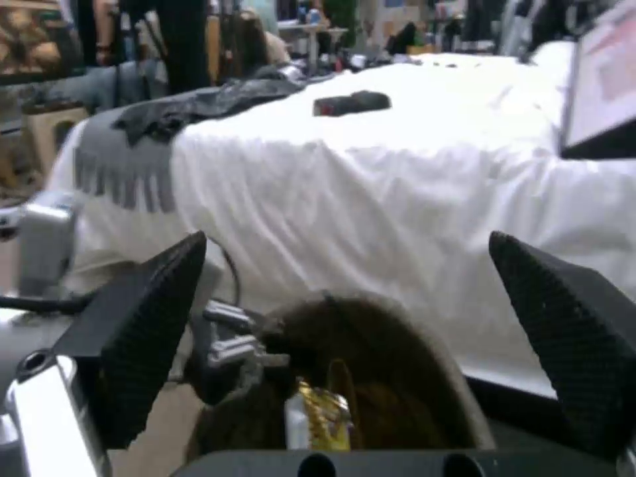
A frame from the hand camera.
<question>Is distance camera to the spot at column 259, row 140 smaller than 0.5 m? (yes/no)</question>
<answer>no</answer>
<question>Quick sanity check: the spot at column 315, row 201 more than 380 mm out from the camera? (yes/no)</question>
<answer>yes</answer>
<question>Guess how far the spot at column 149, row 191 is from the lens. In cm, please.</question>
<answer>The camera is 80.2 cm from the spot at column 149, row 191.</answer>
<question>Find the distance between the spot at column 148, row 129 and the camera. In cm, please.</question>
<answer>82.1 cm.</answer>
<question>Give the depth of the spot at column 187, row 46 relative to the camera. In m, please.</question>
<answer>1.204 m.</answer>
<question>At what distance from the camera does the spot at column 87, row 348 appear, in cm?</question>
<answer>I'd estimate 6.9 cm.</answer>
